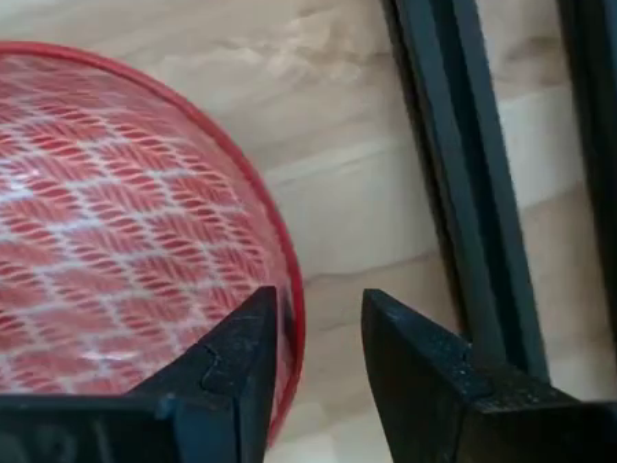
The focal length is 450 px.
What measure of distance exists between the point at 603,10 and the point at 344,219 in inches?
3.69

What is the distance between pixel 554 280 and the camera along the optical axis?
0.15 m

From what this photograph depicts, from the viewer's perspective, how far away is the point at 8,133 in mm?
132

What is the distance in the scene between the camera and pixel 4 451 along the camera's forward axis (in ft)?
0.11

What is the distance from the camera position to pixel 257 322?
0.08 meters

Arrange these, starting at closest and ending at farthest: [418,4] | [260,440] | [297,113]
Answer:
[260,440]
[418,4]
[297,113]

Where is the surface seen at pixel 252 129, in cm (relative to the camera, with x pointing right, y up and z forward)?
(-1.9, 3.4, 14.9)

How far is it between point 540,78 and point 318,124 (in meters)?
0.07

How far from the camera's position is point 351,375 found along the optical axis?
162 millimetres

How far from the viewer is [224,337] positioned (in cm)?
7.6

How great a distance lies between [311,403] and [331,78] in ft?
0.38

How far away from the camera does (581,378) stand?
15.5cm

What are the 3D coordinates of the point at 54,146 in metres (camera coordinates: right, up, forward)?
(-0.081, 0.027, 0.134)

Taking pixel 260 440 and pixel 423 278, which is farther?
pixel 423 278

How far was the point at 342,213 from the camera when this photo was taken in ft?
0.51

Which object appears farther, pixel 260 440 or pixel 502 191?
pixel 502 191

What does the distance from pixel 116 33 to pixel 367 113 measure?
88 millimetres

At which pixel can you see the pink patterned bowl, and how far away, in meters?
(41, 228), 0.135 meters
